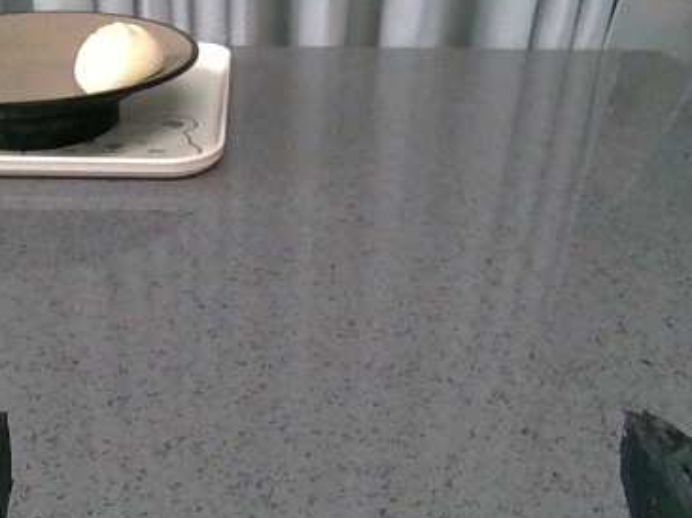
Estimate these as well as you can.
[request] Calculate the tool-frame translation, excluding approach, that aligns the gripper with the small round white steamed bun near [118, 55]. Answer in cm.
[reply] 8.4 cm to the left and 5.2 cm down
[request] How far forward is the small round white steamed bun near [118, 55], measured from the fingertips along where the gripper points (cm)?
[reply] 39.2 cm
